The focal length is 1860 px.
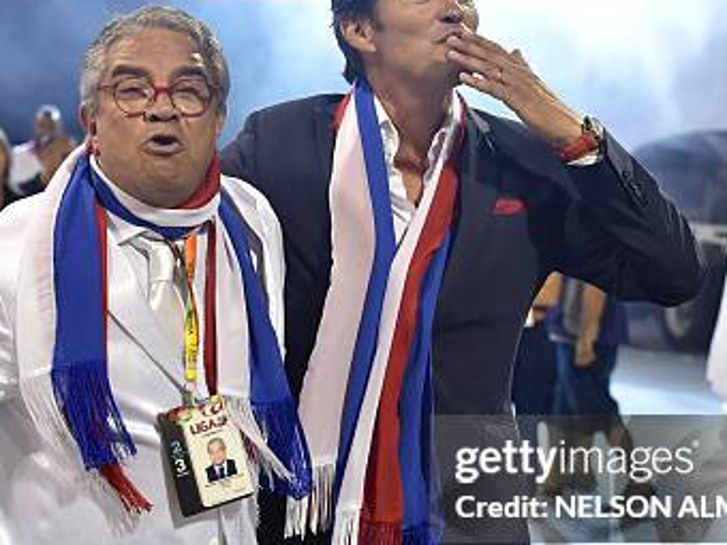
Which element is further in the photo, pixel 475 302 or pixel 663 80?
pixel 663 80

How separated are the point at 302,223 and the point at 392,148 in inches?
7.5

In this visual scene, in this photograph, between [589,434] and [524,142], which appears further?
[589,434]

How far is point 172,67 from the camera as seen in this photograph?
2.73 m

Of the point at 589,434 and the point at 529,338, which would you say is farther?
the point at 529,338

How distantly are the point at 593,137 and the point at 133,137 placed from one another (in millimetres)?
720

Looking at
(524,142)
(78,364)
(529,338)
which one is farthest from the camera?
(529,338)

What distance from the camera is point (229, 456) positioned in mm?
2678

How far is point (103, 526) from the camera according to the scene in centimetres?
267

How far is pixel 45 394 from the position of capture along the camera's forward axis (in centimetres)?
262

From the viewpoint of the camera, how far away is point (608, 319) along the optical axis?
8061 millimetres

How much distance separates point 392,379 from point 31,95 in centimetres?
1495

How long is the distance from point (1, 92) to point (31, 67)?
49 centimetres

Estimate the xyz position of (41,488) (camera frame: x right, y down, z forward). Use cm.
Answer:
(-47, 31, 269)

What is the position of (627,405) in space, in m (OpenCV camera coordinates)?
(1.60, 0.80, 11.29)

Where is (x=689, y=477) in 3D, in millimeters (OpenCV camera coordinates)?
(774, 487, 4427)

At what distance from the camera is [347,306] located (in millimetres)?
2961

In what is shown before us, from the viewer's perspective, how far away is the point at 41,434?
2.67 m

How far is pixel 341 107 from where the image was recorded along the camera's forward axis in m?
3.09

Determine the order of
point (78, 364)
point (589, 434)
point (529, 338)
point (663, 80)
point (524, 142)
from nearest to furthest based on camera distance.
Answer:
point (78, 364) → point (524, 142) → point (589, 434) → point (529, 338) → point (663, 80)

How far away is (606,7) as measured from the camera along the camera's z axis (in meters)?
12.3

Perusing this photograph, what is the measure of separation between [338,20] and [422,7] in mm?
167

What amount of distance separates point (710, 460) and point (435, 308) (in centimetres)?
226
